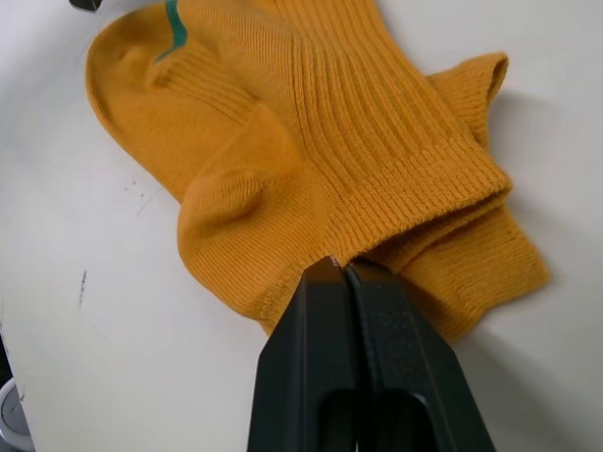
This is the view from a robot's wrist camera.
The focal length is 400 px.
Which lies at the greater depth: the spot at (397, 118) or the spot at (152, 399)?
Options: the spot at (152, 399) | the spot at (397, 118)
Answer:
the spot at (152, 399)
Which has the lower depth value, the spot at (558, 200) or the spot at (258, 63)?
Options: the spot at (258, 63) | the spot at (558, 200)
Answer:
the spot at (558, 200)
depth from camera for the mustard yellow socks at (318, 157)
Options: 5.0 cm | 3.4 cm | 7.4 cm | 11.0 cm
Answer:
11.0 cm
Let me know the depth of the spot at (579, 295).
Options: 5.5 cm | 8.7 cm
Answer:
8.7 cm
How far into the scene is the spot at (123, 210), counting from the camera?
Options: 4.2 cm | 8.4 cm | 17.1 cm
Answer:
17.1 cm
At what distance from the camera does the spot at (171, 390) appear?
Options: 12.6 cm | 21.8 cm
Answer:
12.6 cm
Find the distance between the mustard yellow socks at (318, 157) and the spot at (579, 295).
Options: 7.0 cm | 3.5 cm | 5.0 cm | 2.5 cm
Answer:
7.0 cm
